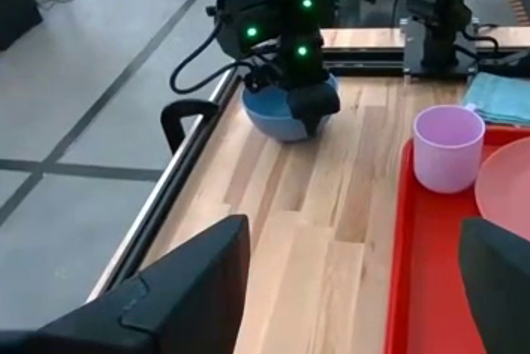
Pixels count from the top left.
Rotate the picture 90 degrees anticlockwise: which edge, top or bottom, is the mug now closer to?
Answer: Top.
From which side should air be blown at the napkin seen at x=512, y=101 to move it away from the photo's middle, right or left?
Answer: Left.
